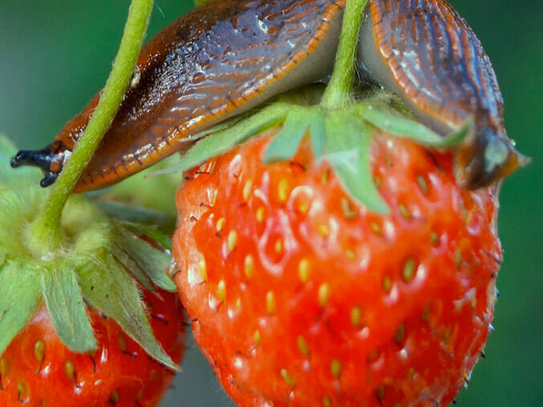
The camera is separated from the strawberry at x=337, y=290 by 4.1 inches.
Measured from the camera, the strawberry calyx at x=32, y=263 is 4.5 inches away.
